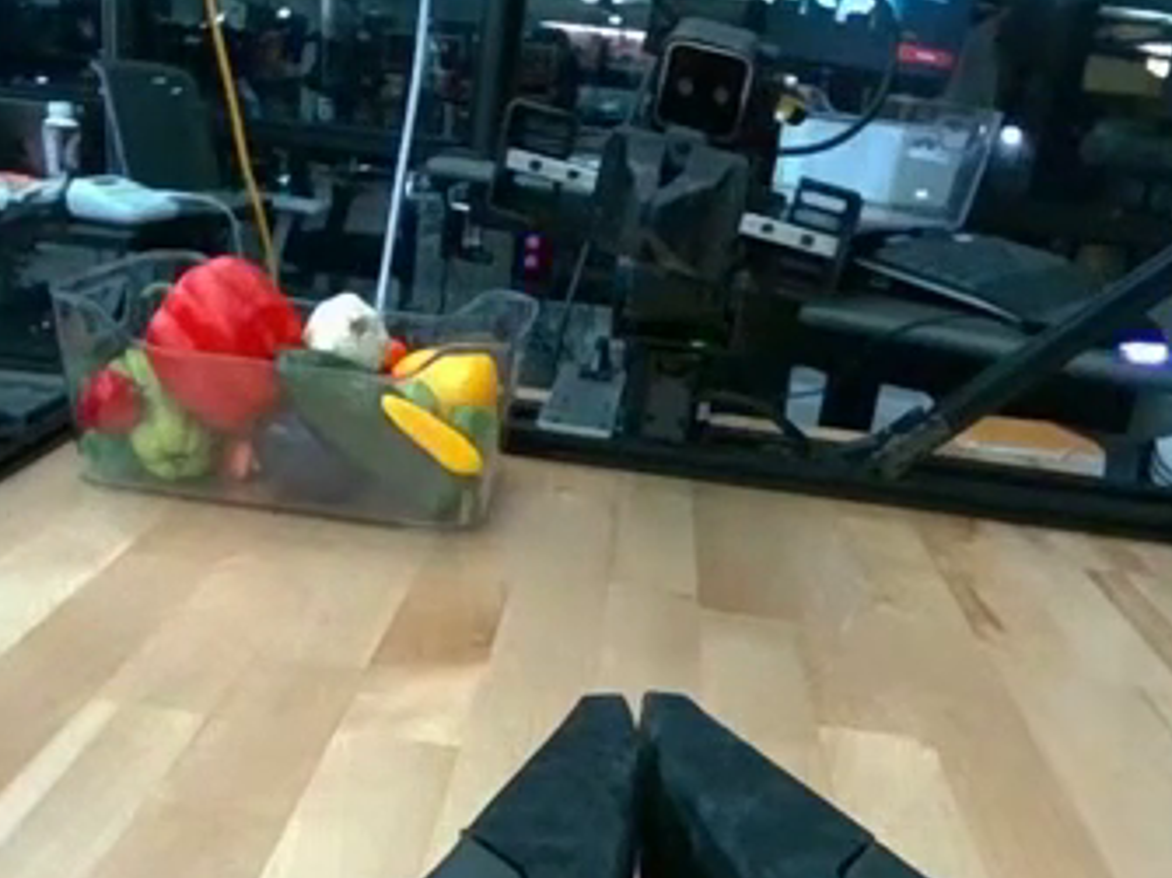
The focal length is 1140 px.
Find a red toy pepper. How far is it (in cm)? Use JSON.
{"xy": [225, 316], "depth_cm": 61.0}
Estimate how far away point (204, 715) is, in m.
0.424
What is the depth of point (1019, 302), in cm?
106.8
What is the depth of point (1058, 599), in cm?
62.2
